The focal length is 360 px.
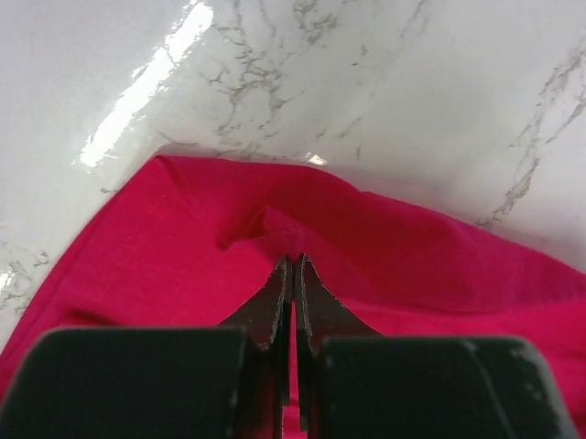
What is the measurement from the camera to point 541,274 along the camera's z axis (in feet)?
0.735

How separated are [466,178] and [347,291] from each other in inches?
3.66

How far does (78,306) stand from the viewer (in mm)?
199

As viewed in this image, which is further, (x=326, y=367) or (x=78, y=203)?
(x=78, y=203)

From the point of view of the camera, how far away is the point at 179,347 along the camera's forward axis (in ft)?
0.109

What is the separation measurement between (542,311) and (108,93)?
291 mm

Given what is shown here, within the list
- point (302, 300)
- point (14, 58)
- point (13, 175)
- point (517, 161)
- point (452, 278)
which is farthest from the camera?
point (452, 278)

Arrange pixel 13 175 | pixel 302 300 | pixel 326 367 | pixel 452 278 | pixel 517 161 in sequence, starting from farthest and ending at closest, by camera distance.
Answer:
pixel 452 278, pixel 517 161, pixel 13 175, pixel 302 300, pixel 326 367

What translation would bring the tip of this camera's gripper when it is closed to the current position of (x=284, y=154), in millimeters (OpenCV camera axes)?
(-5, -50, 22)

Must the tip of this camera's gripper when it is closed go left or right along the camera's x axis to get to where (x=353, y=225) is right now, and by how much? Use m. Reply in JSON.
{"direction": "right", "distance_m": 0.032}

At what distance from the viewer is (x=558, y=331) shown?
26.6cm

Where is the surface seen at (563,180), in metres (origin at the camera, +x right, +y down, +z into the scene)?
(0.149, -0.023, 0.199)

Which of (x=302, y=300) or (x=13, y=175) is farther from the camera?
(x=13, y=175)

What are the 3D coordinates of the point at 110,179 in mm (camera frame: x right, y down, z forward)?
(-88, -19, 167)

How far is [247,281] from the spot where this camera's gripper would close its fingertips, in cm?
6.5

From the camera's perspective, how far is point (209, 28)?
14.0cm

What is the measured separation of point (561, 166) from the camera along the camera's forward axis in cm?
19.4

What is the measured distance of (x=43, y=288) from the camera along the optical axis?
192 millimetres

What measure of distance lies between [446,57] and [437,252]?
0.104 meters

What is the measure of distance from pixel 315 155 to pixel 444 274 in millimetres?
109

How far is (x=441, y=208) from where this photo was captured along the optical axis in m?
0.198

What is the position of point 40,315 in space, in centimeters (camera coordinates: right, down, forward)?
(-14.4, 5.3, 19.9)

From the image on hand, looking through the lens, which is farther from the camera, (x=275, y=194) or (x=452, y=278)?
(x=452, y=278)

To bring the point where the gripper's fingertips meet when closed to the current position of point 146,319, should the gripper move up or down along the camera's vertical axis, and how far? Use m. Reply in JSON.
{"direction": "down", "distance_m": 0.040}

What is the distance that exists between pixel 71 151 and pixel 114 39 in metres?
0.053

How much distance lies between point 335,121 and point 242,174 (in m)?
0.050

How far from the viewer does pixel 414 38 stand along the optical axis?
15.1 cm
